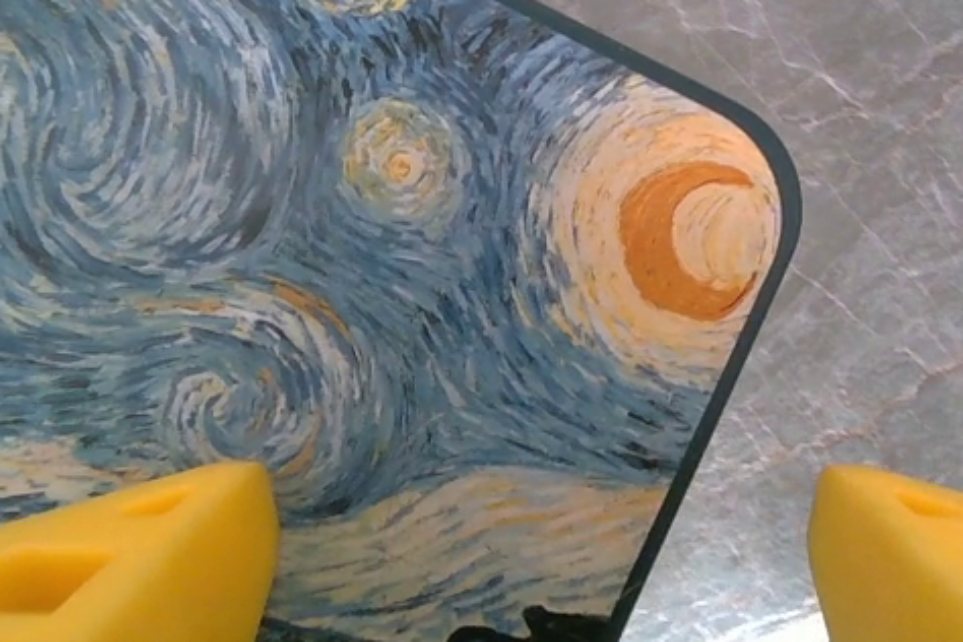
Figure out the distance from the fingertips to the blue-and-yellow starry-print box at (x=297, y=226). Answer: I'd put it at 1.7 inches.
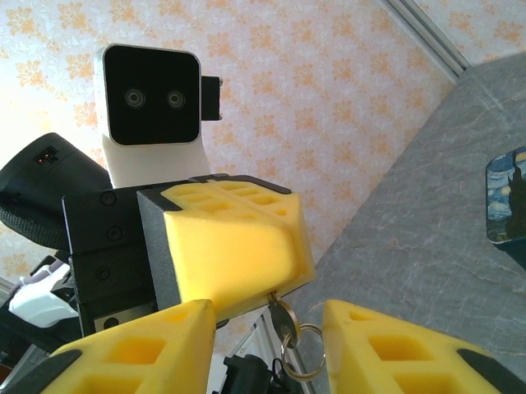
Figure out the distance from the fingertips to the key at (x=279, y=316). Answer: I'd put it at 0.3 inches.
